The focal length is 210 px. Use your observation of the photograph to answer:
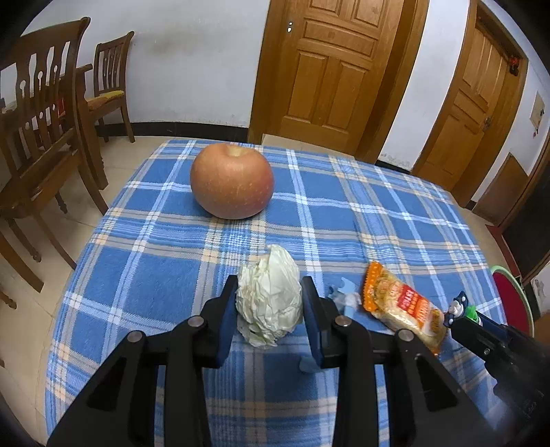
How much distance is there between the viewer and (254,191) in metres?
0.169

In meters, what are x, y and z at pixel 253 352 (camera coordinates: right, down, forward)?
(-0.012, 0.082, 0.121)

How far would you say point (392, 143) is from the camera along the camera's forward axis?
4.276ft

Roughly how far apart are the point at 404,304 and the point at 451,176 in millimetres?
2378

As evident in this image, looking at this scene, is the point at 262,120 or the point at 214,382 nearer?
the point at 214,382

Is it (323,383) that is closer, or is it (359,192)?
(323,383)

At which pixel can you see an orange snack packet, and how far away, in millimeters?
(402, 303), 136 millimeters

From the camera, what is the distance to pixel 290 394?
104 mm

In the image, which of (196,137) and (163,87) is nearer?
(163,87)

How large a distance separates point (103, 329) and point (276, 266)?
138 mm

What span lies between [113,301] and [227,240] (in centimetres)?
11.1

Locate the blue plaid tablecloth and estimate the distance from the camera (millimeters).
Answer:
[344,213], 226 millimeters

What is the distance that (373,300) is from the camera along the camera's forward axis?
0.146 m

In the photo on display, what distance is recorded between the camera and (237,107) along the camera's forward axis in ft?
4.130

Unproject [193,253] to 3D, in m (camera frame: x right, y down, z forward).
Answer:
(-0.065, 0.022, 0.165)

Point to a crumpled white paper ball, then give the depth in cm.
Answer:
[272,303], 9.1 cm

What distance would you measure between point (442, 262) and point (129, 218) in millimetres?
361

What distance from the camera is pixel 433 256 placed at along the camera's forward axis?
204 mm

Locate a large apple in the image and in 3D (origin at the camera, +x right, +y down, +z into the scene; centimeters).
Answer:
[232, 181], at (-3.1, -3.6, 15.9)

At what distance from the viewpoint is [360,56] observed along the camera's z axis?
1.037 m

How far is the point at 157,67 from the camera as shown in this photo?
98.6cm
